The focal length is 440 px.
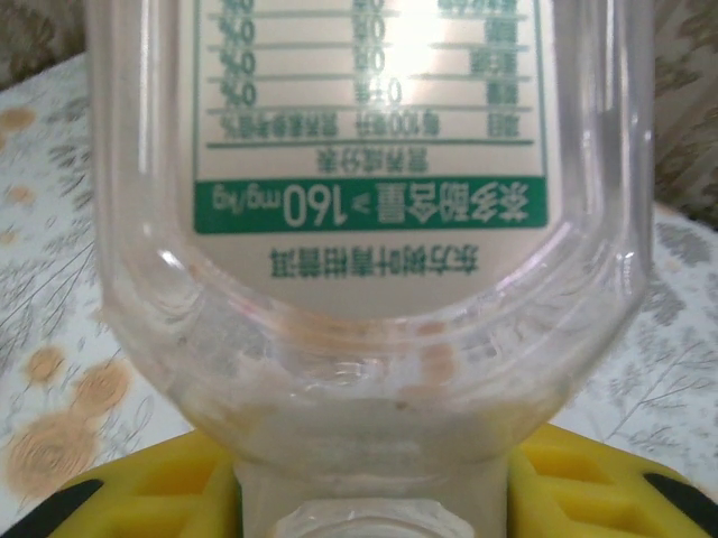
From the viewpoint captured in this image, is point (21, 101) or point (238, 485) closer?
point (238, 485)

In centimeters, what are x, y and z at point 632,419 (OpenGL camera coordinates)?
(20.1, -11.2, -32.3)

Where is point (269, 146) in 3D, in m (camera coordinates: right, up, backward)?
(-0.013, 0.017, -0.061)

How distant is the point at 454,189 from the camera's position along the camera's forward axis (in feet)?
0.20

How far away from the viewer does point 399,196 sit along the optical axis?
0.200ft

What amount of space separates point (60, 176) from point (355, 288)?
0.38 m

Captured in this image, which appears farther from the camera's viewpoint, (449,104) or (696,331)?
(696,331)

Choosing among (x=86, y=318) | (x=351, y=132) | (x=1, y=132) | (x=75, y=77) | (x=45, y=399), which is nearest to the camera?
(x=351, y=132)

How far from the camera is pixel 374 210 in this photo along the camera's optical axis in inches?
2.39

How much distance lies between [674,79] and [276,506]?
57.0cm

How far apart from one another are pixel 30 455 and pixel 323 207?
10.84 inches

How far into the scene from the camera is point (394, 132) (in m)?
0.06

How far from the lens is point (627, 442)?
0.31 meters

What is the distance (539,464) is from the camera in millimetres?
67

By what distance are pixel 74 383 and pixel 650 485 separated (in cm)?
29.9

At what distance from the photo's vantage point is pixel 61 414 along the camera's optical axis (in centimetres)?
25.3

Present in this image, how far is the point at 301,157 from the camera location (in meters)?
0.06
